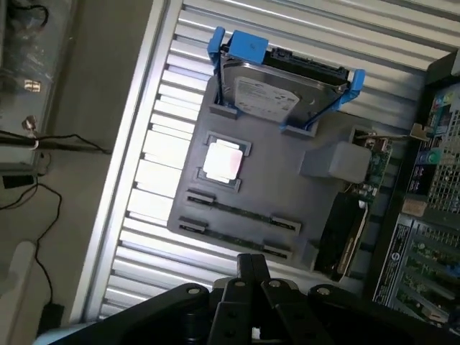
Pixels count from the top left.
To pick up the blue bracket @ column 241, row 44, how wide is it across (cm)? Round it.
3 cm
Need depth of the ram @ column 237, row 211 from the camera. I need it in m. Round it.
0.36 m
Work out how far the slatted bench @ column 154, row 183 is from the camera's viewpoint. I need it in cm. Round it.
37 cm
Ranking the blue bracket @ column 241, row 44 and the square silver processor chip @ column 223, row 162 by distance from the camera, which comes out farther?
the square silver processor chip
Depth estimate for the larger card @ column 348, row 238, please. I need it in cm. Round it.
29 cm
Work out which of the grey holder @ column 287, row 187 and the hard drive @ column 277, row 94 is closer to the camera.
the hard drive
